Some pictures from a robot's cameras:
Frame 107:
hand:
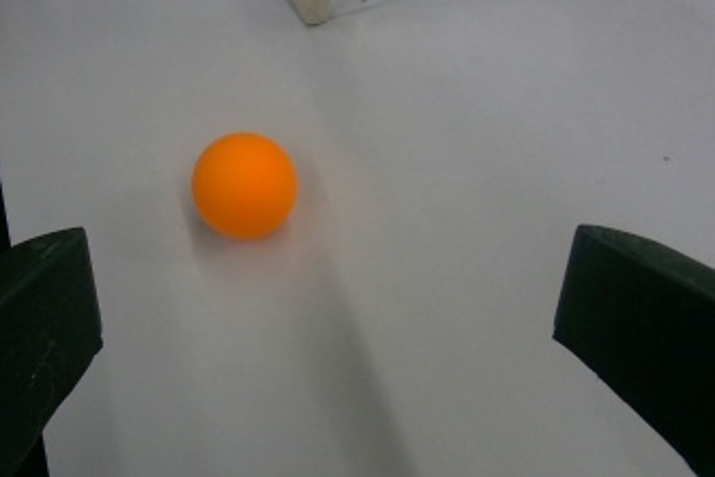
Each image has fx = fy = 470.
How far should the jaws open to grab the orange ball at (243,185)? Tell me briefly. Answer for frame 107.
The orange ball at (243,185): about 1.5 inches.
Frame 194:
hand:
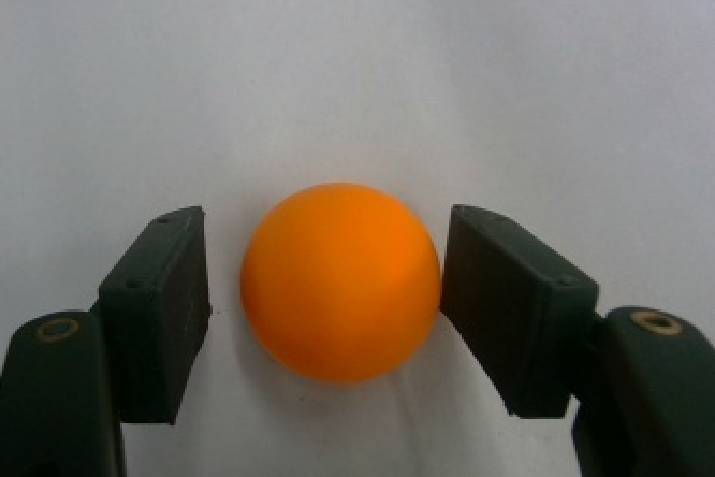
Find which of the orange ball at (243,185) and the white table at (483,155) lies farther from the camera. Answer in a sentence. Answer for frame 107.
The white table is the more distant one.
